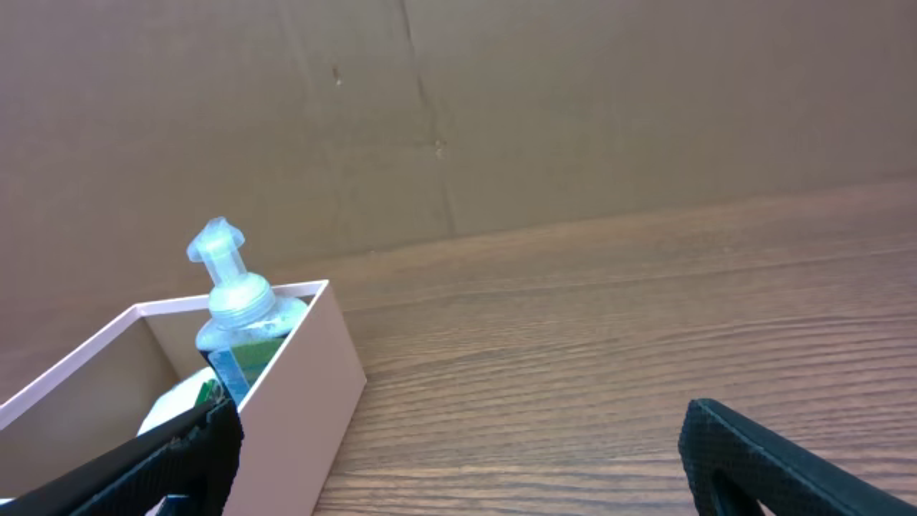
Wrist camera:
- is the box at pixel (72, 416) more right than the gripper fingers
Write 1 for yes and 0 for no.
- 0
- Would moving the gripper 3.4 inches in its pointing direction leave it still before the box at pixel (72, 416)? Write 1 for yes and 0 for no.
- 1
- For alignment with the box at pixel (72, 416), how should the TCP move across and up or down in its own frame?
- left: 11.1 inches, down: 7.0 inches
